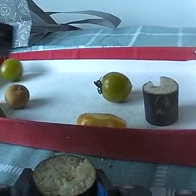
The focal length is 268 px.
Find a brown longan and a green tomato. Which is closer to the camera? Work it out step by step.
Brown longan: pixel (16, 96), depth ≈ 31.2 cm
Green tomato: pixel (116, 86), depth ≈ 28.0 cm
Compare the depths: 28.0 < 31.2
Closer: green tomato
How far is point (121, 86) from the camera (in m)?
0.281
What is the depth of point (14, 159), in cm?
24.1
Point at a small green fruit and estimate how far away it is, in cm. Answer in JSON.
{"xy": [11, 69], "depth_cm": 38.7}
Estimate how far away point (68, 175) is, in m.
0.121
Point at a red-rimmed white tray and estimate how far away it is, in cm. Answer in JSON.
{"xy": [58, 138], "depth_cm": 22.4}
